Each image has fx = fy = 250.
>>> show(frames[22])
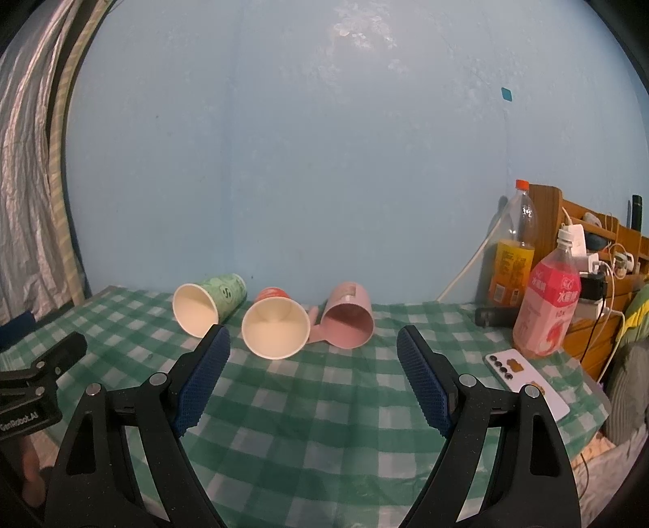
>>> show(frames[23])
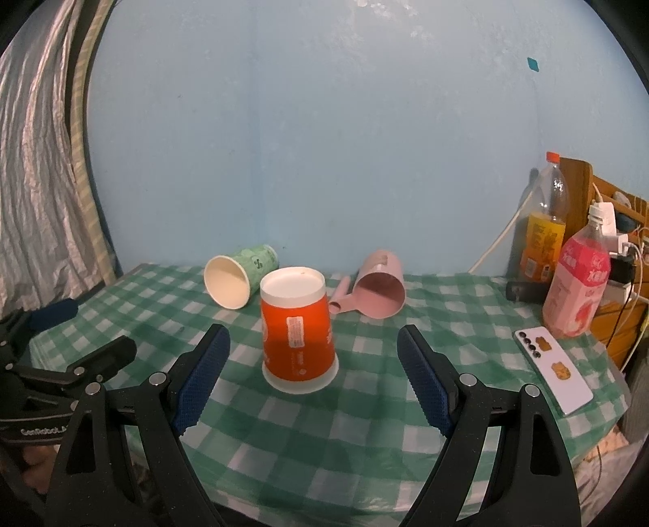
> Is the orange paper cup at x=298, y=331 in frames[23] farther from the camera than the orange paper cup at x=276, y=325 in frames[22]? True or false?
false
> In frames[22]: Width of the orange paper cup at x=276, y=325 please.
0.09 meters
